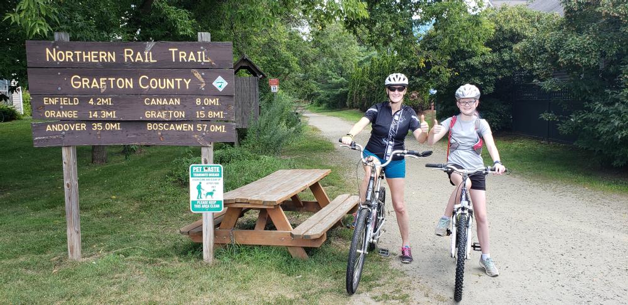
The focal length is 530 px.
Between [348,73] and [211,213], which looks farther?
[348,73]

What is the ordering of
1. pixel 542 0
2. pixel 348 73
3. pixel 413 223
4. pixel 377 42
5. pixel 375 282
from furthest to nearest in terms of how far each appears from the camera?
pixel 348 73 → pixel 542 0 → pixel 377 42 → pixel 413 223 → pixel 375 282

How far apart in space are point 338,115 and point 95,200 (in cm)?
3124

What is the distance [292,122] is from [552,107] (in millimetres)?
7623

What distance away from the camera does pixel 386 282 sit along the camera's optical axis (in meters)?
4.83

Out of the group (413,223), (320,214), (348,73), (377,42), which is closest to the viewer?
(320,214)

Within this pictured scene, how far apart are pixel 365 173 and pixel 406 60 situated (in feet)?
37.7

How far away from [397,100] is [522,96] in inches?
561

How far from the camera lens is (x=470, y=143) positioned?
16.1 ft

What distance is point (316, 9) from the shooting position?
11781mm

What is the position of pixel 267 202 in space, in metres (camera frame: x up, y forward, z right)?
(-0.47, 5.05, -0.44)

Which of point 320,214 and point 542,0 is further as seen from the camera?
point 542,0

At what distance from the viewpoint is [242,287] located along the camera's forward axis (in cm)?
466

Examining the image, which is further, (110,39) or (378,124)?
(110,39)

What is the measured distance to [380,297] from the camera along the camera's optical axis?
4.48m

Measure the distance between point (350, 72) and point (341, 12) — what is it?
3775cm

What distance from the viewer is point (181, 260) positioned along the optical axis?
5.50 meters

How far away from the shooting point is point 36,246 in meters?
6.16

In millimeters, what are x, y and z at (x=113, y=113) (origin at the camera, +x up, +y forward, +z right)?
(391, 5414, -2025)

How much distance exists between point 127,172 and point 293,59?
13.5 metres

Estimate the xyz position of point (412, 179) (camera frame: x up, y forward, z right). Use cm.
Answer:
(-56, 1116, 206)

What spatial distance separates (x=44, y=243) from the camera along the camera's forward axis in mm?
6301

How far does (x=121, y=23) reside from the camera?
1148 cm
